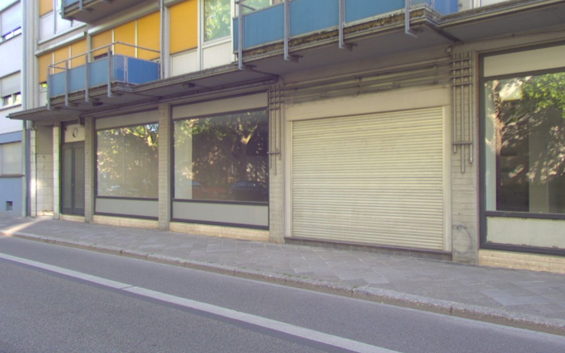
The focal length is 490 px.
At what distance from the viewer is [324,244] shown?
9.82 m

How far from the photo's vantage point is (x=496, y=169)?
27.5 ft

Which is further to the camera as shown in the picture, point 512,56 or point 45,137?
point 45,137

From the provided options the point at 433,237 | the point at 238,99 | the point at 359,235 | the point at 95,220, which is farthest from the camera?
the point at 95,220

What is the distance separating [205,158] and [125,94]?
23.8 ft

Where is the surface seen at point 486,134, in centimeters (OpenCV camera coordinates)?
(325, -65, 793)

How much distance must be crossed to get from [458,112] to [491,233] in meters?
1.97

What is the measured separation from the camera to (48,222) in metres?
16.9

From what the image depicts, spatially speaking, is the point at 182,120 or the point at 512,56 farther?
the point at 182,120

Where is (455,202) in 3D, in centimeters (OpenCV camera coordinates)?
(285, 42, 818)

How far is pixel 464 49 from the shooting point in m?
8.06

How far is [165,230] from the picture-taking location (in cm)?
1298

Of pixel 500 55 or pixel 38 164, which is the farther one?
pixel 38 164

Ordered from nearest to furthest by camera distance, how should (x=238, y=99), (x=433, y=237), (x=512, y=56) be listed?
(x=512, y=56)
(x=433, y=237)
(x=238, y=99)

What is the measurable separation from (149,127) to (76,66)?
4133 millimetres

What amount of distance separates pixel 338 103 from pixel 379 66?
3.67 ft

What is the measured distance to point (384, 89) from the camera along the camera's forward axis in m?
9.04

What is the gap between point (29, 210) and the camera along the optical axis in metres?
18.4

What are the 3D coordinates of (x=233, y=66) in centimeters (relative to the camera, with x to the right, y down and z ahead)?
(-102, -221, 1004)

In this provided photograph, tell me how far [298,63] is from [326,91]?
33.2 inches

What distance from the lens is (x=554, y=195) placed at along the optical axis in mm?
12190

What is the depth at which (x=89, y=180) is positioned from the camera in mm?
15521

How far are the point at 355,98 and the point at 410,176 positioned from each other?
1.83 metres
